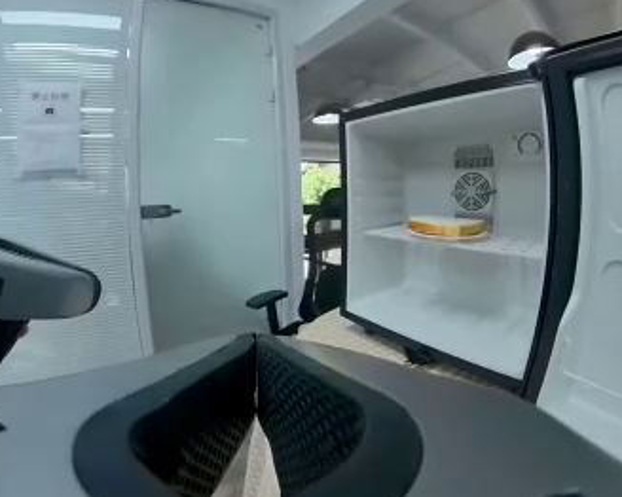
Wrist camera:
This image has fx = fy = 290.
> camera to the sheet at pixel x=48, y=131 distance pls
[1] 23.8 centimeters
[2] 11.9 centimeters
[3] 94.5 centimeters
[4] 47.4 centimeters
[3] 94.5 centimeters
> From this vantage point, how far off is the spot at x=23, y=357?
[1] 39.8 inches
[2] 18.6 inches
[1] 39.8 inches
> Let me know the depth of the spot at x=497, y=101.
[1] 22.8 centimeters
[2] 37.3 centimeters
[2] 37.3 centimeters
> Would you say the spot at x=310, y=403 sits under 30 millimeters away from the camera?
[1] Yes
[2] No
[2] No
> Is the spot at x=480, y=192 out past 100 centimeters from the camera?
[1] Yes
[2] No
[2] No
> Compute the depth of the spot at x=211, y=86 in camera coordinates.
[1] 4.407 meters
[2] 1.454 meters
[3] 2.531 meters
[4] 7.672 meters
[2] 1.454 meters
